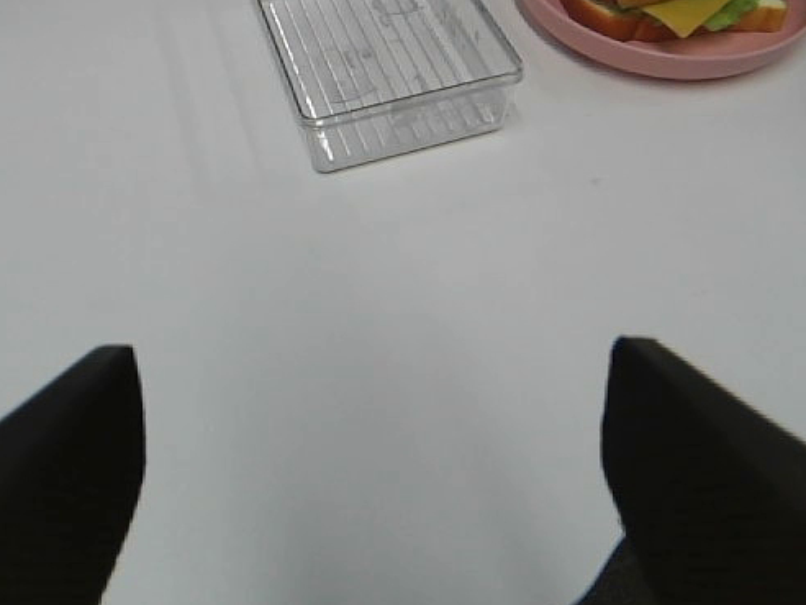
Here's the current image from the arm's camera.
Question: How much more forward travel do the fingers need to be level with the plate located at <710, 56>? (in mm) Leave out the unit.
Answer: 390

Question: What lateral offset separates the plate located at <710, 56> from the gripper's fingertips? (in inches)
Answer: 8.4 to the right

